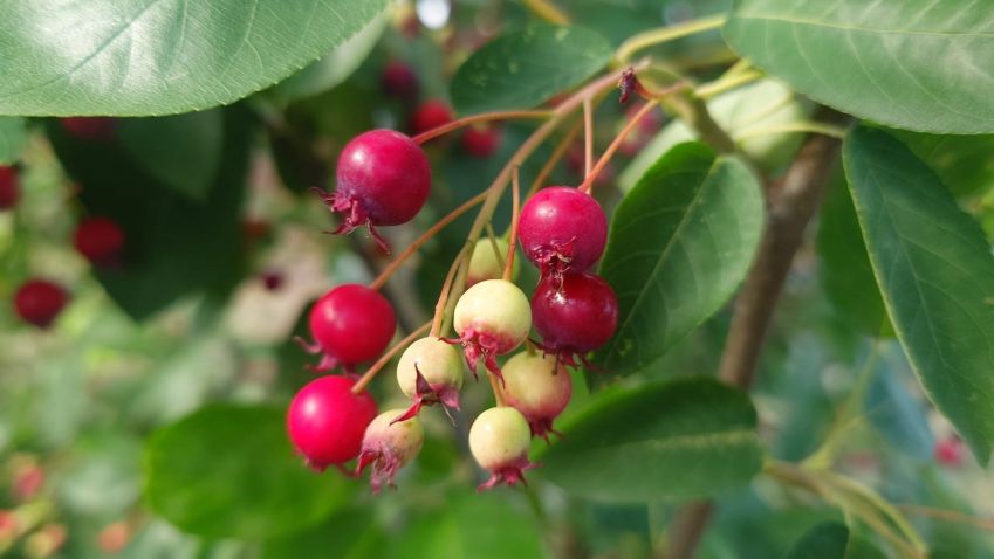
Operator: How wide is the serviceberry fruit at (379, 183), for grasping purposes (cm)?
Robot: 1.0 cm
